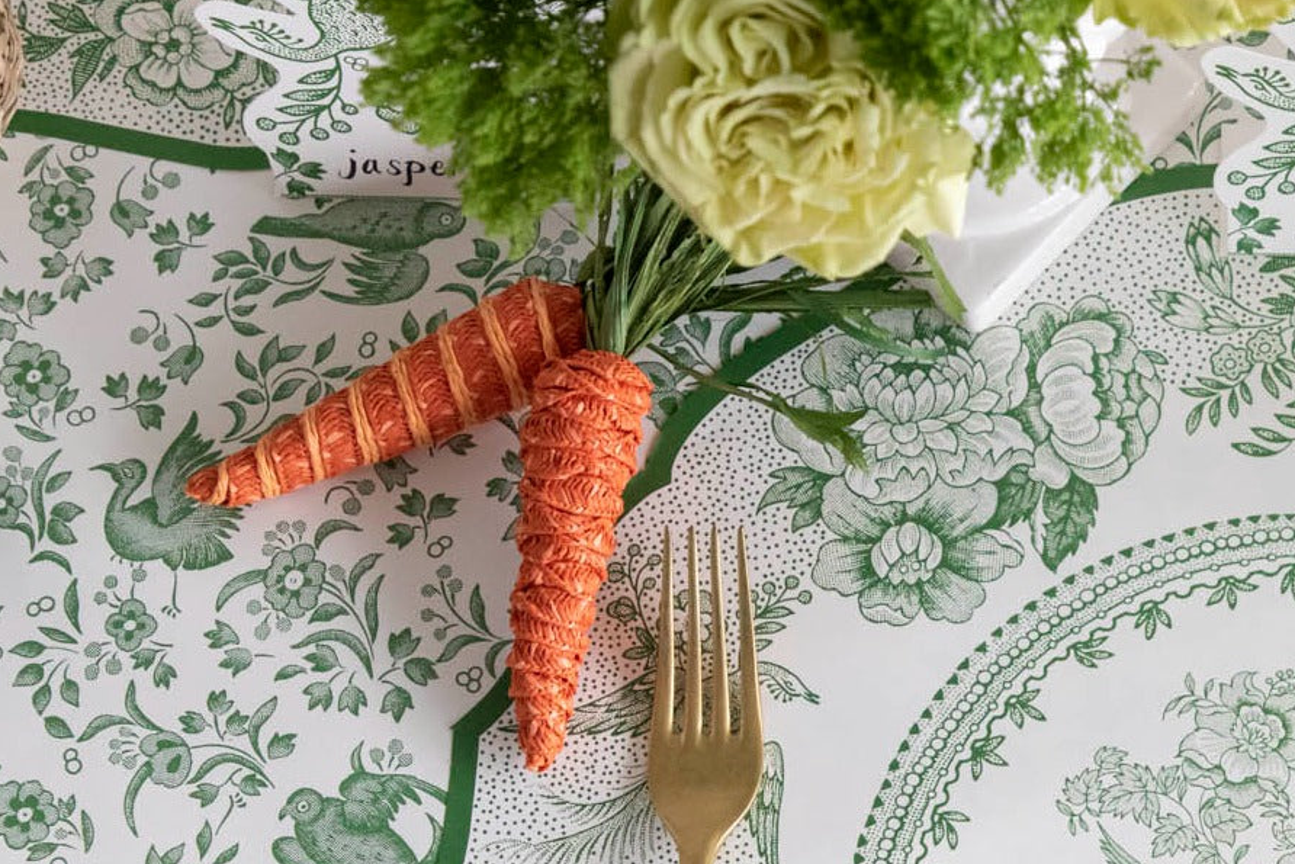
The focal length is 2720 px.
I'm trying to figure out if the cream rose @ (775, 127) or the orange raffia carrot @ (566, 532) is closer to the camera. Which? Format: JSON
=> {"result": "cream rose"}
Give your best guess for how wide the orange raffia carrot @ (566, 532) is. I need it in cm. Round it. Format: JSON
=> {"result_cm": 2}
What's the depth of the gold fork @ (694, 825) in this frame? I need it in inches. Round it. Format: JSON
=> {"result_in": 24}
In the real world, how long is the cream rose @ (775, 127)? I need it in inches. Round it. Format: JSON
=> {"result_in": 3}
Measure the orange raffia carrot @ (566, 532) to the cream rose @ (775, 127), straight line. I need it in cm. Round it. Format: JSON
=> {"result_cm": 14}
